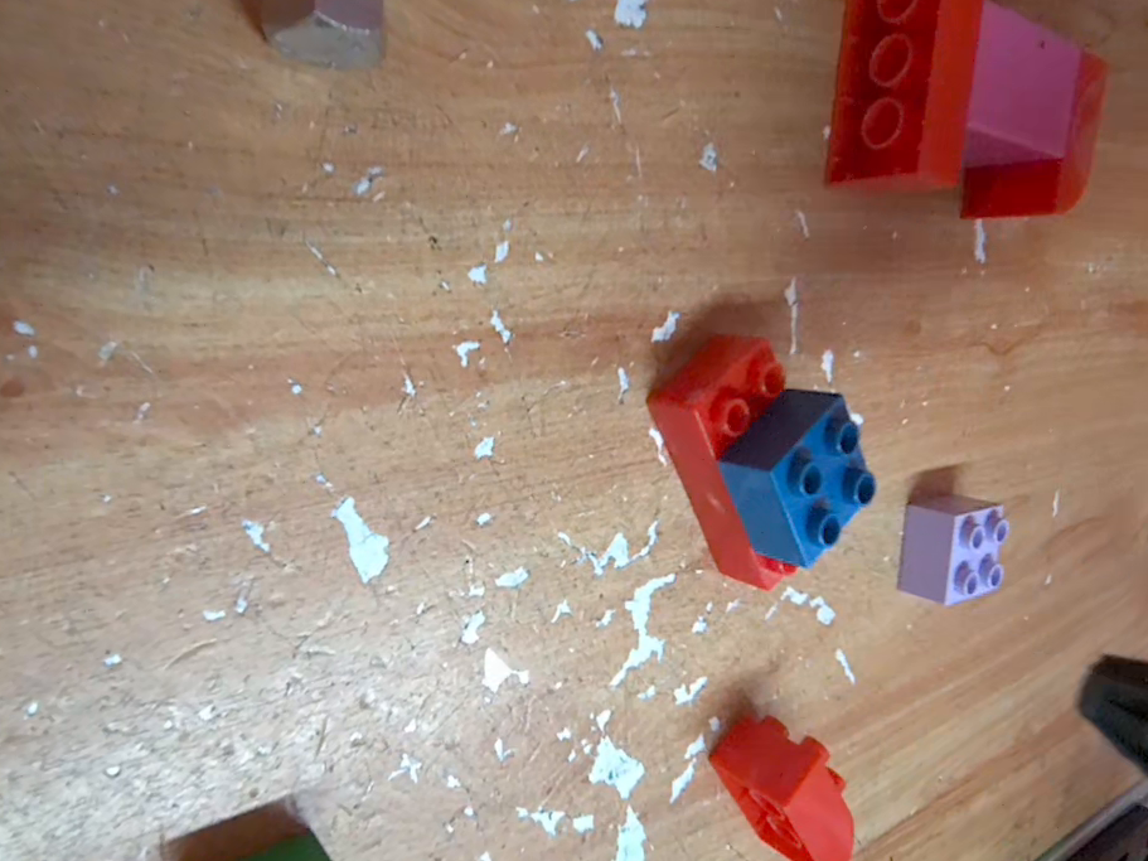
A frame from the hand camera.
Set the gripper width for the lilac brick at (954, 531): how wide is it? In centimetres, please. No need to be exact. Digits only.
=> 4
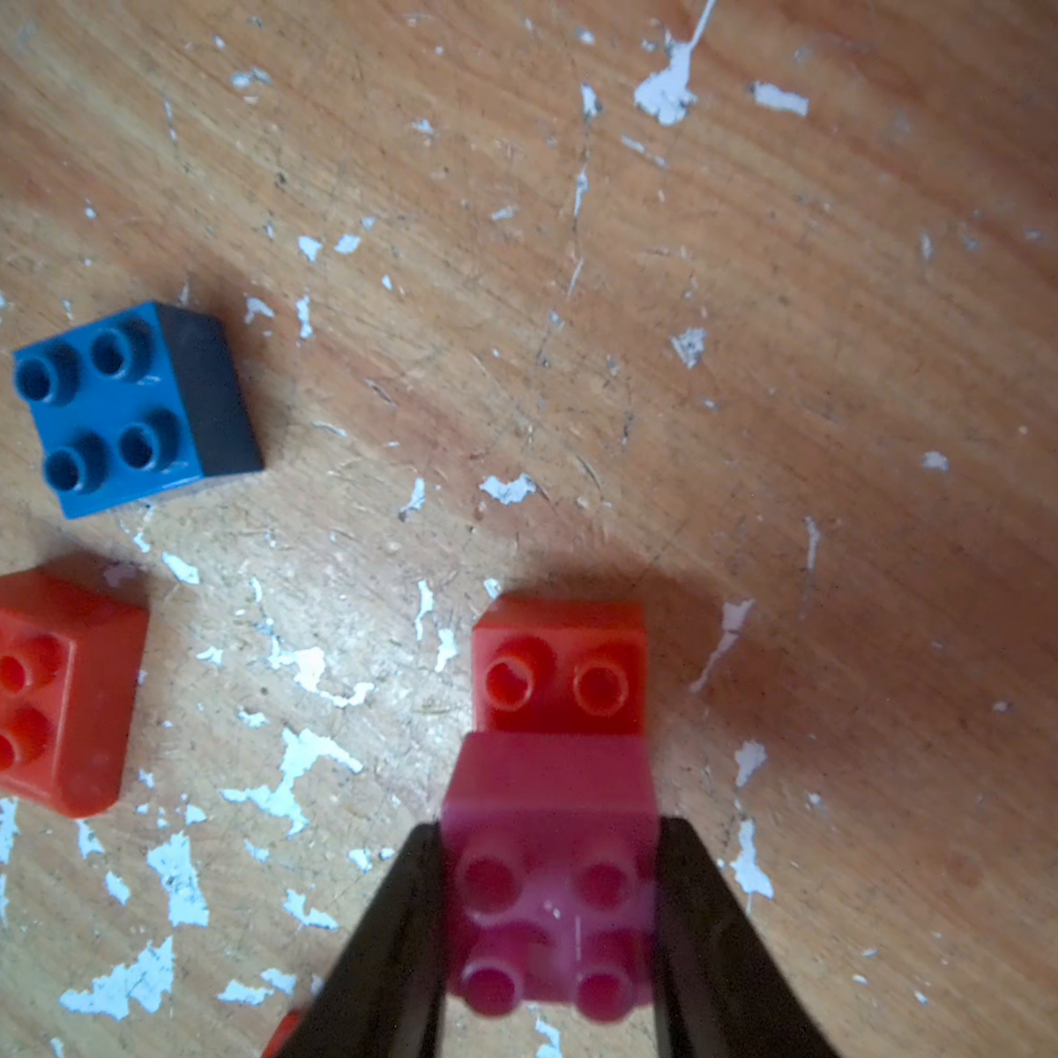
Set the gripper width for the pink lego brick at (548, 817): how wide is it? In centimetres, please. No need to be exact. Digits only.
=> 3
